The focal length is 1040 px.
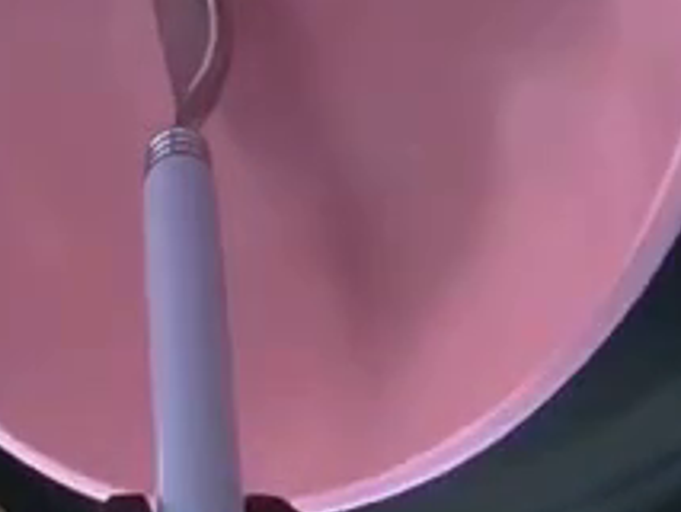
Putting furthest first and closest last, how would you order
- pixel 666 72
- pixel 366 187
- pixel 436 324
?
1. pixel 366 187
2. pixel 436 324
3. pixel 666 72

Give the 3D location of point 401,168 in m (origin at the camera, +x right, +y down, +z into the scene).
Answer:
(0.008, -0.013, 0.167)

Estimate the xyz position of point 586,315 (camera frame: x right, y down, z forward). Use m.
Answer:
(0.026, 0.007, 0.120)

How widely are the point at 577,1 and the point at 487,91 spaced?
1.7 cm

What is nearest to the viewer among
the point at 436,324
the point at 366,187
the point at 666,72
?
the point at 666,72

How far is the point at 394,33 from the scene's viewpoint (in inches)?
6.89

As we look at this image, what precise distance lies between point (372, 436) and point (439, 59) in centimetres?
6.4

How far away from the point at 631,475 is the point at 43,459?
0.100 m

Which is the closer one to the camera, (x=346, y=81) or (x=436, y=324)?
(x=436, y=324)

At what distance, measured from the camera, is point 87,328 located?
6.63 inches

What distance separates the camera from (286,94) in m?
0.175

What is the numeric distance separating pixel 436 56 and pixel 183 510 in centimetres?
10.0

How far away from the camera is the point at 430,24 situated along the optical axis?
0.173 metres

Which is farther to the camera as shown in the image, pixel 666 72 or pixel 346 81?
pixel 346 81

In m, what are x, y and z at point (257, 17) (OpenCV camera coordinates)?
(-0.015, -0.039, 0.179)

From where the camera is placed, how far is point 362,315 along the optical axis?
0.508ft

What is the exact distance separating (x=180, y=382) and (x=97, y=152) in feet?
0.300

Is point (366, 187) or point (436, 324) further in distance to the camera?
point (366, 187)

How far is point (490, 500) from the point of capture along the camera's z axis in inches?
7.89

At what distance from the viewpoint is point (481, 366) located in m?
0.132

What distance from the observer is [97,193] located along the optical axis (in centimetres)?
17.9

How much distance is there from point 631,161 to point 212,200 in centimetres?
4.8

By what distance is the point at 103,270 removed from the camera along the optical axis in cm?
17.4
